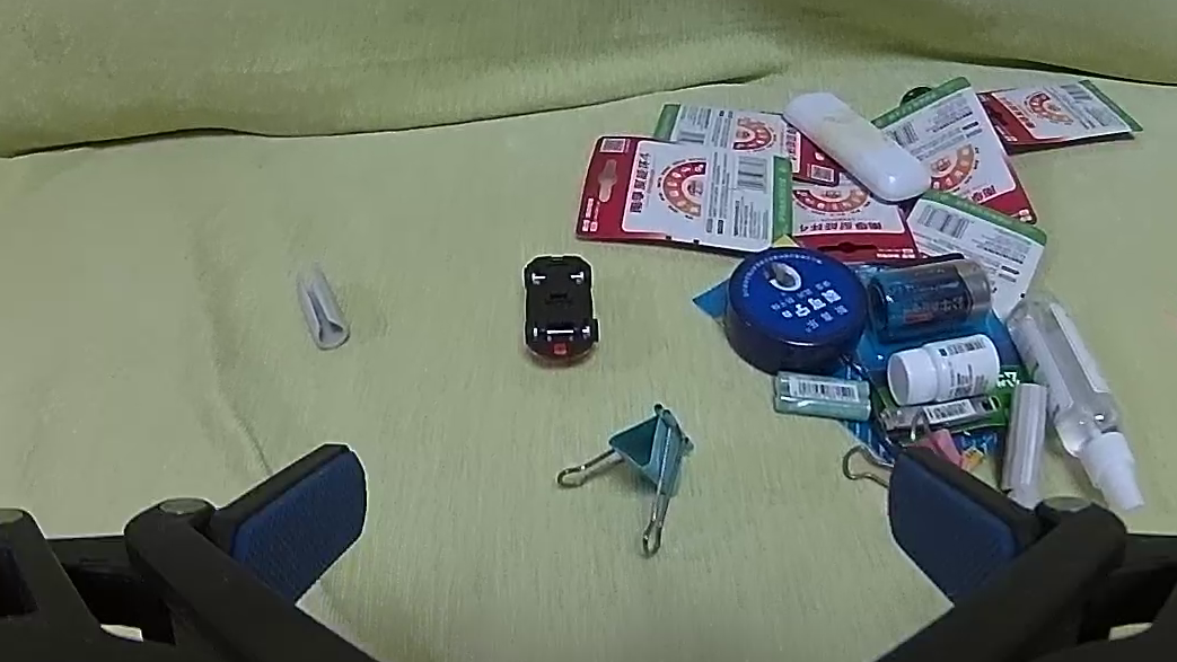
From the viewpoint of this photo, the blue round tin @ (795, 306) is 36.8 centimeters away.
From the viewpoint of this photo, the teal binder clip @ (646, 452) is 29.5 centimeters away.
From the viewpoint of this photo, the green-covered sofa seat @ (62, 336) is 38.6 centimeters away.
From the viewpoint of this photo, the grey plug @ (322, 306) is 38.5 centimeters away.
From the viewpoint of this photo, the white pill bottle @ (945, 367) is 33.7 centimeters away.
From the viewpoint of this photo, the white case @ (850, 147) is 47.9 centimeters away.
